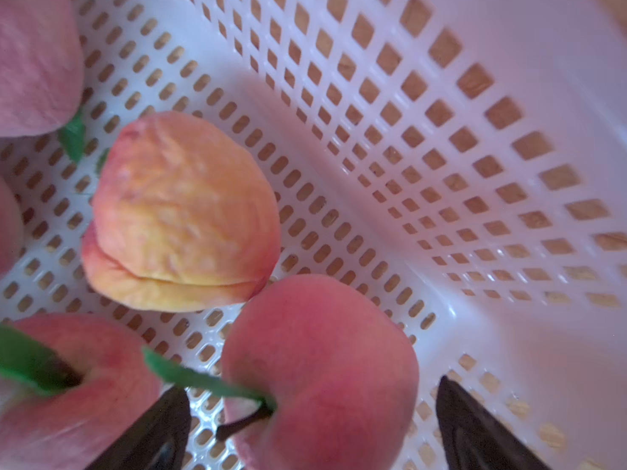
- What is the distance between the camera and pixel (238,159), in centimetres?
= 10.9
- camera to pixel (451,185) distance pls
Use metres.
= 0.101
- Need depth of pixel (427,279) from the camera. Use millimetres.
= 152
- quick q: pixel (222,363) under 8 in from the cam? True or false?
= True
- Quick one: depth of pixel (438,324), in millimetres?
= 153
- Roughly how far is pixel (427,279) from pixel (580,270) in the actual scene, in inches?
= 2.7
